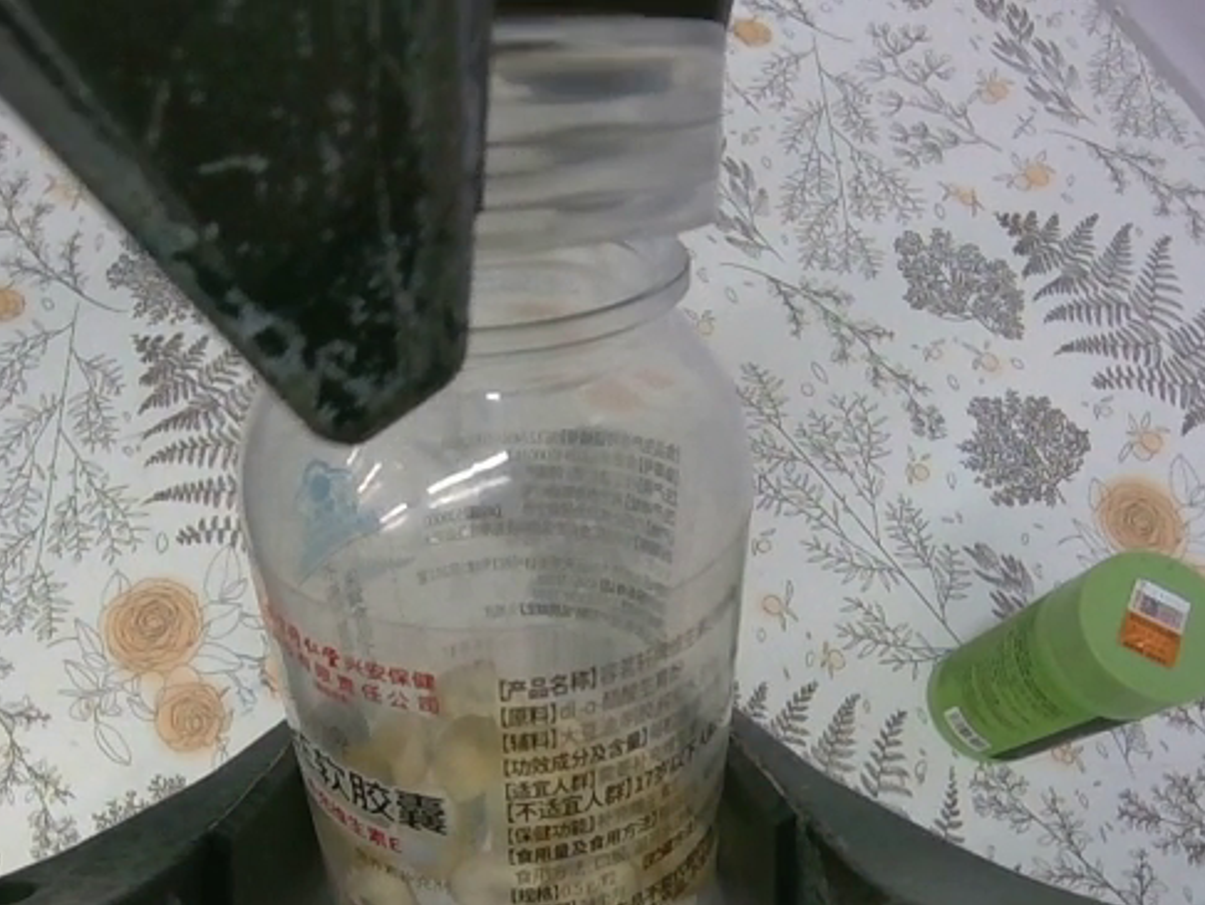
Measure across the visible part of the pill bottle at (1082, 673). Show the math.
Actual size ≈ 4.8 cm
Opposite edges: (1055, 591), (1101, 729)
Apparent size = sqrt((1101 - 1055)^2 + (729 - 591)^2) = 145 px
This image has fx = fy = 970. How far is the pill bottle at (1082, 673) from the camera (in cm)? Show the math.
Distance from the camera = focal length * actual size / apparent size = 970 * 4.8 / 145 = 32.1 cm
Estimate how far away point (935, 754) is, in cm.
38.9
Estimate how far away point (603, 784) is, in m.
0.09
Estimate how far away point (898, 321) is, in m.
0.46
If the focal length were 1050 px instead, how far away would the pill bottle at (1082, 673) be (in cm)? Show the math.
Distance from the camera = focal length * actual size / apparent size = 1050 * 4.8 / 145 = 34.8 cm
